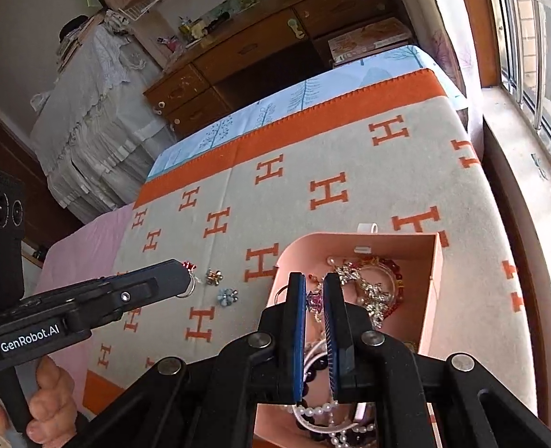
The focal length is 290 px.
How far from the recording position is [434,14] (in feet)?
1.422

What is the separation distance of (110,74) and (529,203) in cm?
181.6

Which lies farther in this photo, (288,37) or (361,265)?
(288,37)

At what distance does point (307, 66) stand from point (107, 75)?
1.059 metres

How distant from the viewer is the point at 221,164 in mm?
508

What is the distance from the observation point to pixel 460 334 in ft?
0.593

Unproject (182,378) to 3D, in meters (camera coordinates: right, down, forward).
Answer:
(-0.026, 0.041, 0.068)

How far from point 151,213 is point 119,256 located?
0.403 ft

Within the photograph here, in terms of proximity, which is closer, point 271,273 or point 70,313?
point 70,313

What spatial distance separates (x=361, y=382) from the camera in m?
0.068

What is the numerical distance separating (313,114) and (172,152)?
41.7cm

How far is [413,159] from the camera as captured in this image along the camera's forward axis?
29.0 centimetres

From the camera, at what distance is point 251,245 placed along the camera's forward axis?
0.361 meters

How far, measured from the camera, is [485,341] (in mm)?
165

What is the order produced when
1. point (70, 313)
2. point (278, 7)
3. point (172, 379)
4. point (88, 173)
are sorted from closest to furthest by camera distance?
point (172, 379) → point (70, 313) → point (278, 7) → point (88, 173)

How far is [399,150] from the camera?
0.307m

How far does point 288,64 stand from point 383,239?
43.67 inches

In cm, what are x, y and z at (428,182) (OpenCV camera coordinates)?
(15.5, -4.2, 26.5)

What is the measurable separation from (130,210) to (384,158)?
95.2cm

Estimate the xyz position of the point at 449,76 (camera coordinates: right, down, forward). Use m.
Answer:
(0.414, -0.361, 0.546)

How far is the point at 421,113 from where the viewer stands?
316 millimetres

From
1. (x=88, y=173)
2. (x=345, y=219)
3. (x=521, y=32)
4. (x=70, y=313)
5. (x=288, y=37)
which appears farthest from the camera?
(x=88, y=173)
